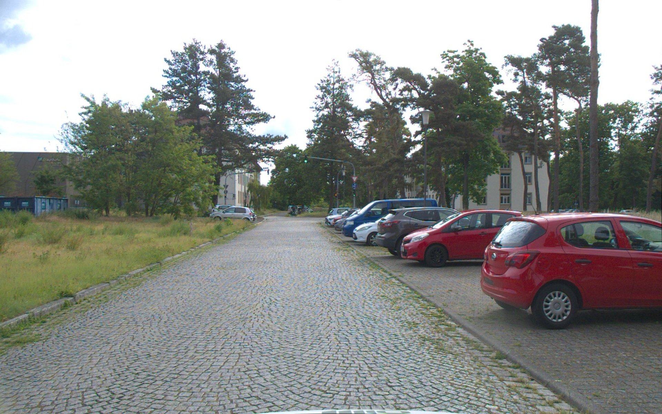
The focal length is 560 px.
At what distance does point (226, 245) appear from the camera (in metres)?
23.2

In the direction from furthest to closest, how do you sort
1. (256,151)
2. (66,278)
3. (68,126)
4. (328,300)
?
(256,151) → (68,126) → (66,278) → (328,300)

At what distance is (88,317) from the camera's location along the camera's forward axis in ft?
26.8

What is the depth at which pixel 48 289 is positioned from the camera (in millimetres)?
9515

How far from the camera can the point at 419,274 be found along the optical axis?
13482 mm

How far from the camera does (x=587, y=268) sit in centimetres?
744

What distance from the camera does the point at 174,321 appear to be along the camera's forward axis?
753 cm

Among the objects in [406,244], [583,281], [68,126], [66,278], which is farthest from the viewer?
[68,126]

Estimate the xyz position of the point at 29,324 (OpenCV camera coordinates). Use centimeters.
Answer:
(-424, 160, 771)

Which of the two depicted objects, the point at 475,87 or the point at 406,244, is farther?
the point at 475,87

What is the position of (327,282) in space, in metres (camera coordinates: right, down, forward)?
(-0.20, 1.56, 11.66)

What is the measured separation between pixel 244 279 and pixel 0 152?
72.9 metres

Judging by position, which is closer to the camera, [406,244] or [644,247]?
[644,247]

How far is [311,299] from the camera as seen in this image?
30.2 ft

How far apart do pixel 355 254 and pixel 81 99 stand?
36712mm

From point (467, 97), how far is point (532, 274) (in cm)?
5817

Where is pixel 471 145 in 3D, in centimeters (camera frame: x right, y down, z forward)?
(1466, -604, 6046)

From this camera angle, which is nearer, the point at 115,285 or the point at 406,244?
the point at 115,285

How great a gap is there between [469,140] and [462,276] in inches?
1644

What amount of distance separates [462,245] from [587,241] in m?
6.74

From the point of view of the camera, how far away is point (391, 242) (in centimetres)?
1770

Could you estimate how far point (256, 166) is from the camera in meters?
71.3

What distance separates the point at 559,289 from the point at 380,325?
243cm
